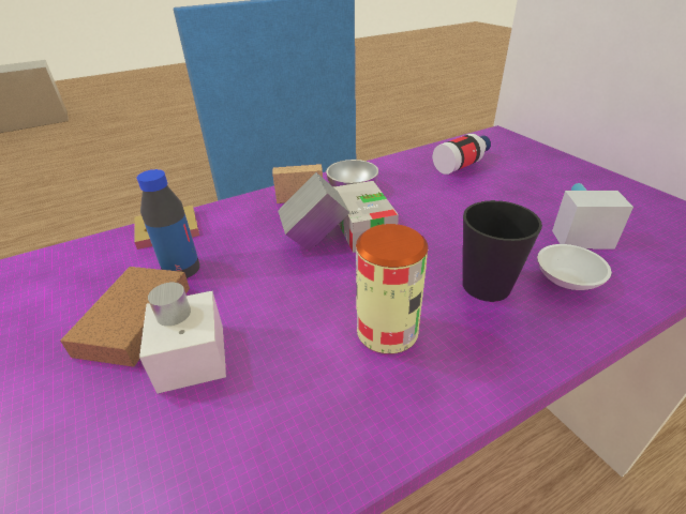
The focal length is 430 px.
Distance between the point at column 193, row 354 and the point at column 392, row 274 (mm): 198
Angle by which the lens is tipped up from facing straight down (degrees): 53
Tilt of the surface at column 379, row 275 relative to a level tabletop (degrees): 90
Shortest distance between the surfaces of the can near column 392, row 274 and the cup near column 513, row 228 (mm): 73
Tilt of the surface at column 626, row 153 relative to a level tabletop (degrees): 90
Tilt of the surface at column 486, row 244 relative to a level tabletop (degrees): 83
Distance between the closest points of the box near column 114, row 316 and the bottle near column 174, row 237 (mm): 12
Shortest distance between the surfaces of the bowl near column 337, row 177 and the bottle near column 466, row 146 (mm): 124
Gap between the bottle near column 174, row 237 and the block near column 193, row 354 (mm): 99
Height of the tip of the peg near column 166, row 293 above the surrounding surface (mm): 27
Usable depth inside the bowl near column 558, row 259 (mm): 21
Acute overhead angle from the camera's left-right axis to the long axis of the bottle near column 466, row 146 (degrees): 37
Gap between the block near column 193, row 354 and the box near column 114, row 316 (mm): 8
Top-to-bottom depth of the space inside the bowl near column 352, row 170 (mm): 35
